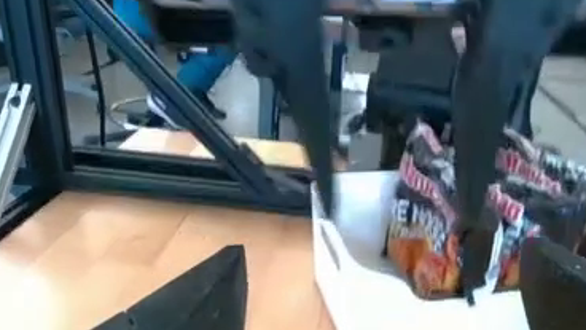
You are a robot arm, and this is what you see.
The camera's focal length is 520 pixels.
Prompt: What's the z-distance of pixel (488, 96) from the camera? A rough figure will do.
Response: Around 15 centimetres.

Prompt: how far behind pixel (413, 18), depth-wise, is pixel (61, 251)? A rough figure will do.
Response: Approximately 25 centimetres.

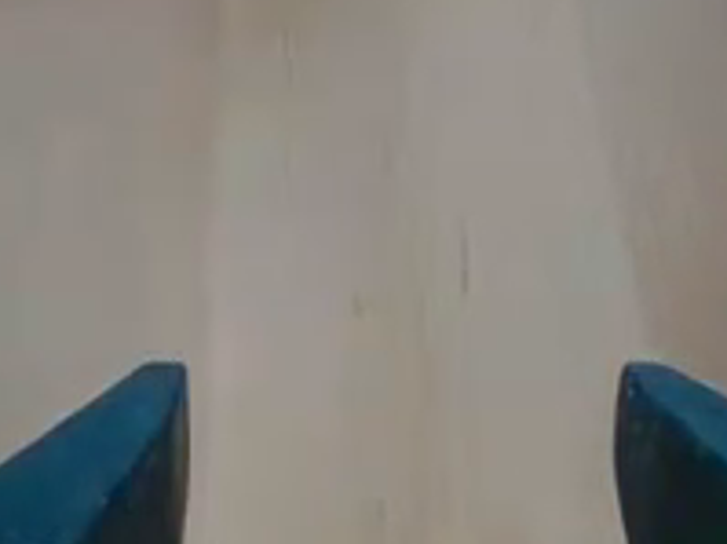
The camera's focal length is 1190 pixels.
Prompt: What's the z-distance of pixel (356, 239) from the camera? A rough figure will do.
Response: Around 27 centimetres.

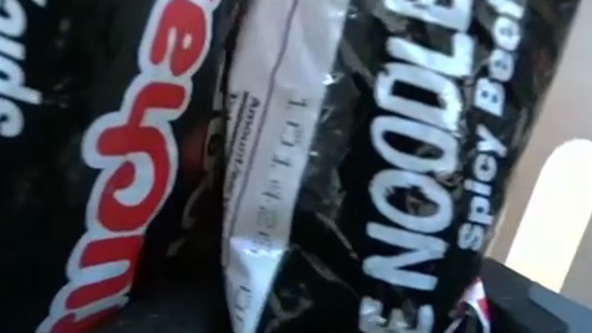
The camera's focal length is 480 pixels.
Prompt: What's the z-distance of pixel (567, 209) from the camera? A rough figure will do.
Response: Around 17 centimetres.

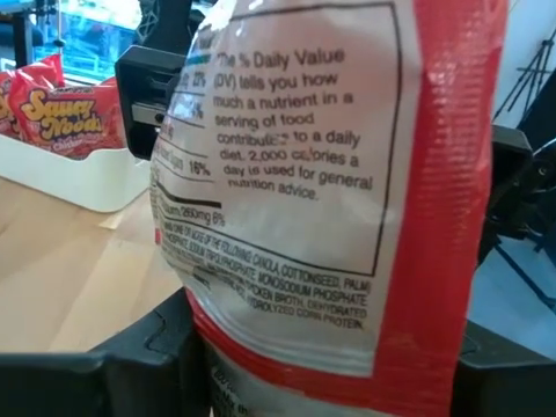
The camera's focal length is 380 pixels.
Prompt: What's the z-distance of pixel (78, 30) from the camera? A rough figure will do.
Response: Around 231 centimetres.

